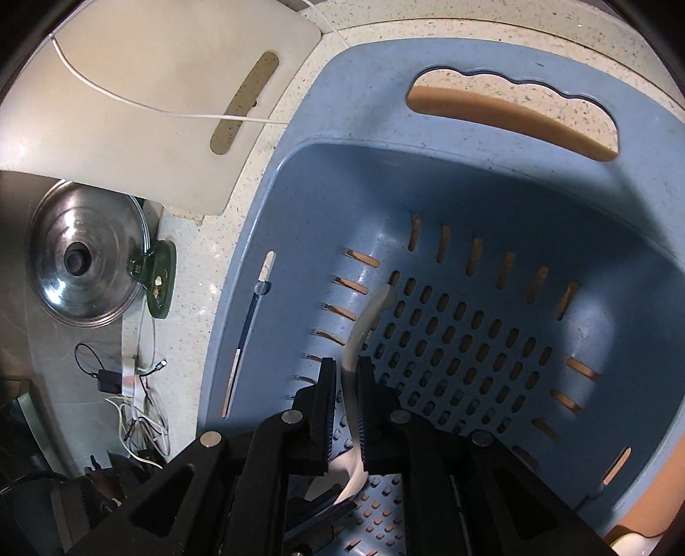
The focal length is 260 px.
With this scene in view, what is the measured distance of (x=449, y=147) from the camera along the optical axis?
0.06 metres

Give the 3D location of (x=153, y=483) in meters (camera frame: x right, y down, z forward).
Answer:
(-0.048, 0.047, 0.041)

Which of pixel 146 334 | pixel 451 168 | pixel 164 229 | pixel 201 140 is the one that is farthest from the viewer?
pixel 146 334

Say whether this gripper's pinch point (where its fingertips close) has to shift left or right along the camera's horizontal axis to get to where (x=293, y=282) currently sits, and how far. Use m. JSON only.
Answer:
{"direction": "left", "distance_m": 0.027}

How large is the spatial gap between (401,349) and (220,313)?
3.83 inches

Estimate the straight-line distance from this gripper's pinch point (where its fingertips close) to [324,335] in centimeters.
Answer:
4.1

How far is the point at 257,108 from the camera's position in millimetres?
227

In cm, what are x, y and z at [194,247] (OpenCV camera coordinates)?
(-19.6, -6.5, 30.5)

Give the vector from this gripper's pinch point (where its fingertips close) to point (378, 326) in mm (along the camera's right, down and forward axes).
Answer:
(19, -19, 21)

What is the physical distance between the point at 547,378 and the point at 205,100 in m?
0.35

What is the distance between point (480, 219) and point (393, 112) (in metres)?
0.05

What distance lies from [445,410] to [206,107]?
325 millimetres

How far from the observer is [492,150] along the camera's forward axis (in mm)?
55

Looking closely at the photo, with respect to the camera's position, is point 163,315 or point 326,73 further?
point 163,315

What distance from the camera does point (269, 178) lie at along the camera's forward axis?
0.338 ft

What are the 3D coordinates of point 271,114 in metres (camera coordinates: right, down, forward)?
(-0.081, -0.206, 0.238)

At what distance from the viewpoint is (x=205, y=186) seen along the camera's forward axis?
0.24m

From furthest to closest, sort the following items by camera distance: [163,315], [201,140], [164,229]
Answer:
[164,229]
[163,315]
[201,140]

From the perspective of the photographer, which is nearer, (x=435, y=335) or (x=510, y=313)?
(x=510, y=313)

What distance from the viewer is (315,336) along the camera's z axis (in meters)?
0.17

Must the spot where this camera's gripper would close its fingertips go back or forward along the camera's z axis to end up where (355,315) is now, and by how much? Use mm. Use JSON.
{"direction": "forward", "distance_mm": 30}

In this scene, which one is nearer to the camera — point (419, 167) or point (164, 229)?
point (419, 167)

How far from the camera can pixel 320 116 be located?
9.1cm

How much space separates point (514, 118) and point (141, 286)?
0.60m

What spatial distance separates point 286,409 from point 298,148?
0.543ft

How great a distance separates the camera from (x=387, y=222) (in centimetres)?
14.4

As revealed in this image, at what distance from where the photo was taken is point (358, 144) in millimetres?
81
